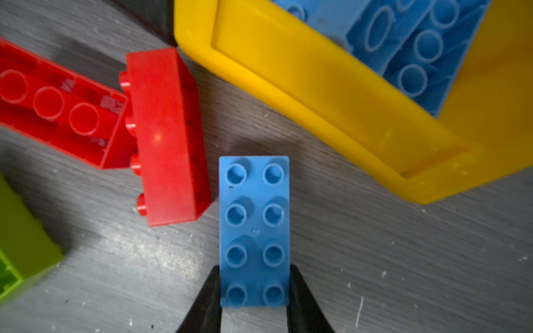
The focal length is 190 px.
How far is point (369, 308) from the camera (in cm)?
10.9
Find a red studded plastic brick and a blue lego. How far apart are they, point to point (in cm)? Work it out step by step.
Red studded plastic brick: pixel (158, 82), depth ≈ 7.2 cm
Blue lego: pixel (252, 177), depth ≈ 8.3 cm
Difference across the image ≈ 5.0 cm
Depth difference = 8.3 - 7.2 = 1.1 cm
Total distance = √(difference across the image² + depth difference²) = √(5.0² + 1.1²) = 5.1 cm
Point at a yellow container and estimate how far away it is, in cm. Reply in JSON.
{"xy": [430, 157], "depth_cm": 6.7}
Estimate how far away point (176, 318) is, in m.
0.10
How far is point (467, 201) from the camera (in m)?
0.11
